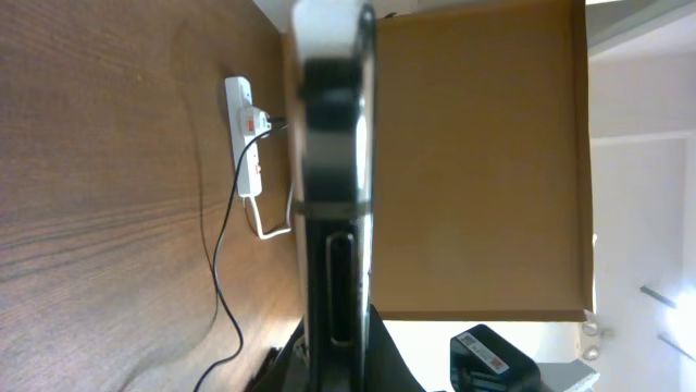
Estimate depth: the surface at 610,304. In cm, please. 266.2 centimeters
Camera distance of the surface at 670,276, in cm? 257.2 centimeters
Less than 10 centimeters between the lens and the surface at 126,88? nope
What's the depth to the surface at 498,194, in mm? 930 millimeters
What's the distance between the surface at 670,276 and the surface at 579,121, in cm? 258.0 centimeters
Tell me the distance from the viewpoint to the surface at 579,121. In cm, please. 87.9 centimeters
